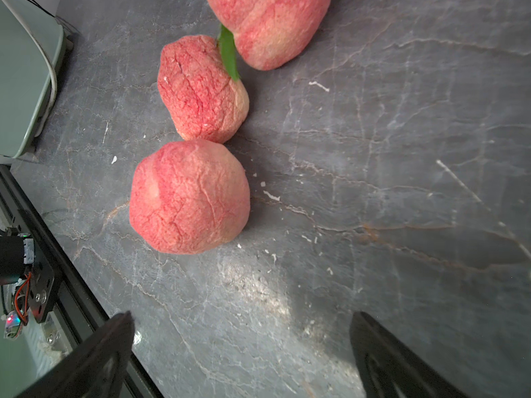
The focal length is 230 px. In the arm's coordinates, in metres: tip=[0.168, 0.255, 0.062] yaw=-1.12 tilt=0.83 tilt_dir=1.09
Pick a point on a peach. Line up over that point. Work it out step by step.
Peach: pixel (189, 204)
Where the gripper would land: (292, 294)
Error right in the image ~ -0.031 m
Error up in the image ~ 0.047 m
Image right, in the arm's axes = (cos(yaw), sin(yaw)) = (cos(-1.12), sin(-1.12)) = (0.436, -0.900)
Image up, in the arm's axes = (-sin(yaw), cos(yaw)) = (0.900, 0.436)
Move = error right * image right + error up * image up = -0.031 * (0.436, -0.900) + 0.047 * (0.900, 0.436) = (0.029, 0.048) m
Goal = tip + move = (0.168, 0.255) + (0.029, 0.048) = (0.197, 0.303) m
Distance to move = sqrt(0.029**2 + 0.048**2) = 0.056 m
Lined up before the move (within 0.02 m)? 0.056 >= 0.02, so no
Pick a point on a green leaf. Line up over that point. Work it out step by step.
Green leaf: pixel (225, 40)
Where the gripper would land: (292, 294)
Error right in the image ~ -0.020 m
Error up in the image ~ 0.141 m
Image right, in the arm's axes = (cos(yaw), sin(yaw)) = (cos(-1.12), sin(-1.12)) = (0.436, -0.900)
Image up, in the arm's axes = (-sin(yaw), cos(yaw)) = (0.900, 0.436)
Move = error right * image right + error up * image up = -0.020 * (0.436, -0.900) + 0.141 * (0.900, 0.436) = (0.118, 0.079) m
Goal = tip + move = (0.168, 0.255) + (0.118, 0.079) = (0.286, 0.334) m
Distance to move = sqrt(0.118**2 + 0.079**2) = 0.142 m
Lined up before the move (within 0.02 m)? 0.142 >= 0.02, so no
